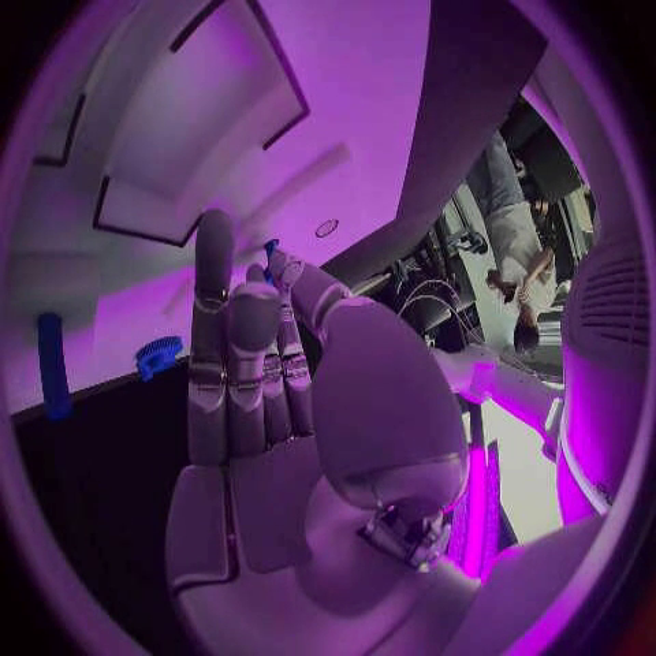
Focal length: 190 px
### How far into the scene is pixel (x=343, y=183), counting from the camera, in mm?
113 mm

### 83 mm — is pixel (x=316, y=249) closer than that to the camera? (yes/no)
no

### i need the depth for pixel (x=265, y=156)
In mm, please.
65 mm

### Depth of pixel (x=466, y=394) from the viewer, in mm?
371 mm

### How far does the camera sit from pixel (x=187, y=237), in mm?
60 mm

### Taking depth into account, what's the distance between pixel (x=316, y=249) and pixel (x=473, y=347), in mm?
471 mm

